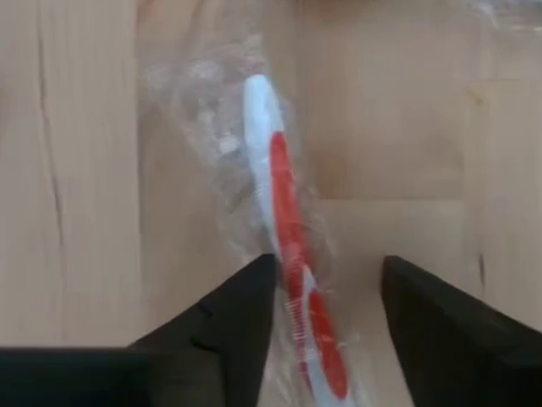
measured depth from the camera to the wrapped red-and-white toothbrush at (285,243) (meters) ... 0.097
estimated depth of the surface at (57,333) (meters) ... 0.114
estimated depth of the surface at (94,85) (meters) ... 0.107
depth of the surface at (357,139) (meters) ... 0.096
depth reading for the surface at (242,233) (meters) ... 0.102
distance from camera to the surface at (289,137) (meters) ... 0.099
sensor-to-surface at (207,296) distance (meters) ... 0.080
